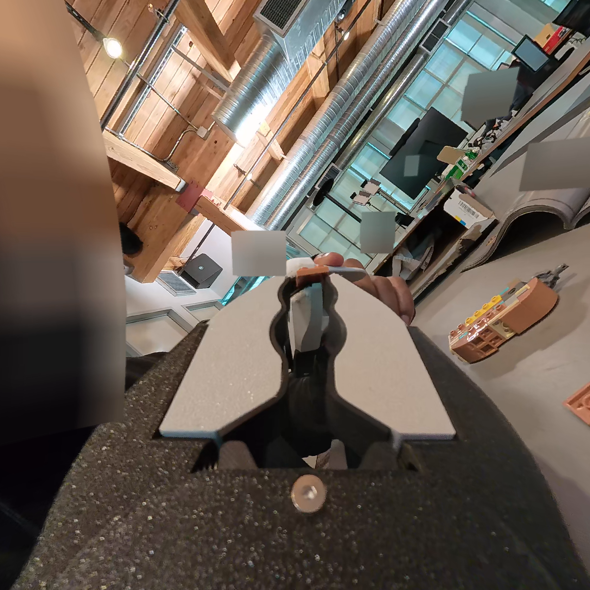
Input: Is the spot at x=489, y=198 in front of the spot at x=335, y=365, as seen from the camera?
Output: No.
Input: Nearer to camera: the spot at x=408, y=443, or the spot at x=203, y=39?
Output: spot at x=408, y=443
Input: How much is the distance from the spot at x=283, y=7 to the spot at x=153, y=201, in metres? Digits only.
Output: 2.36
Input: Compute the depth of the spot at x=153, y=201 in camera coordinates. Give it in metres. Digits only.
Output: 3.57
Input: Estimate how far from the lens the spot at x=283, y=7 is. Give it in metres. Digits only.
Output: 2.34
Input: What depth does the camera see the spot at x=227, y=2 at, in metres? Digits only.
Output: 2.74
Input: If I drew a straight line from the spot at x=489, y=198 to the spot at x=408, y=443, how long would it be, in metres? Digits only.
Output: 0.60
